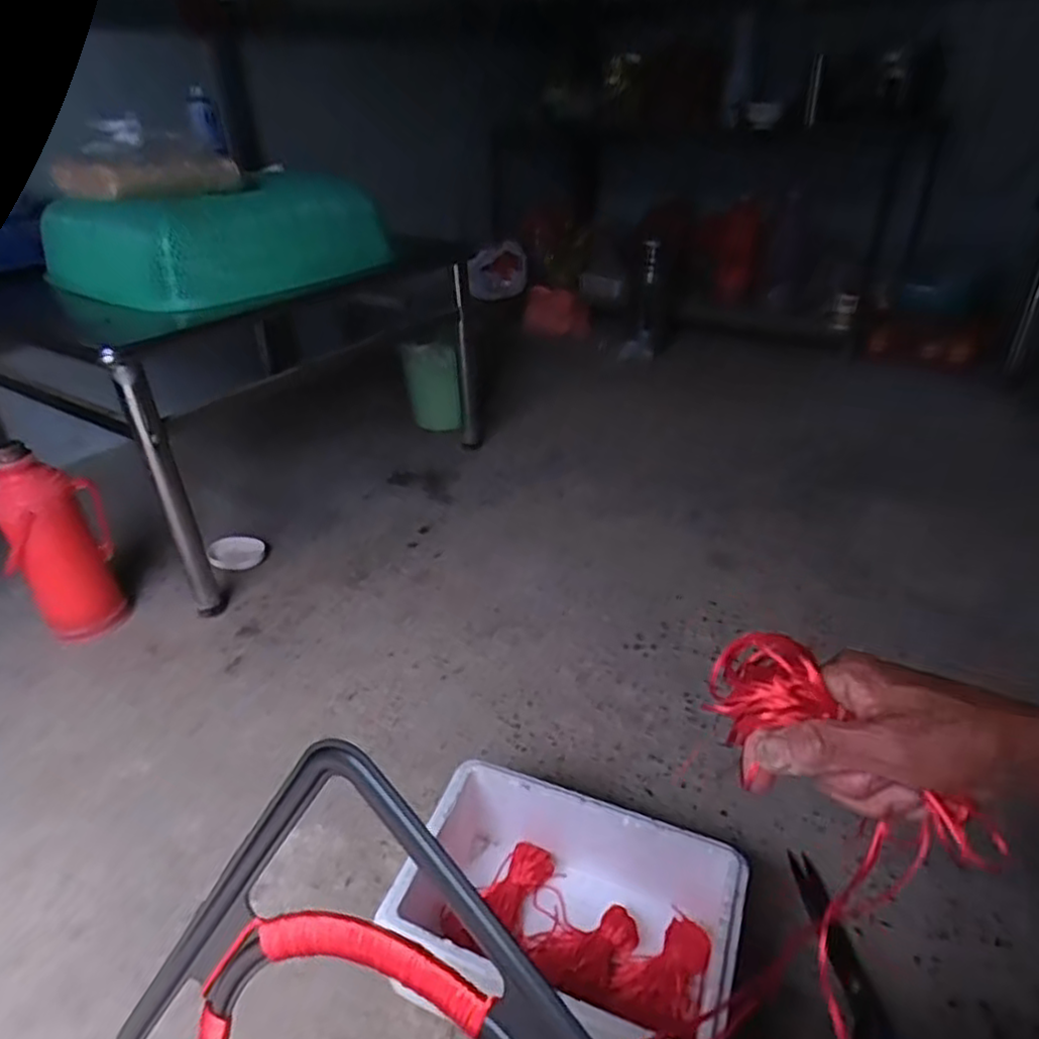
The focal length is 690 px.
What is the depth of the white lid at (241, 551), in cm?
147.5
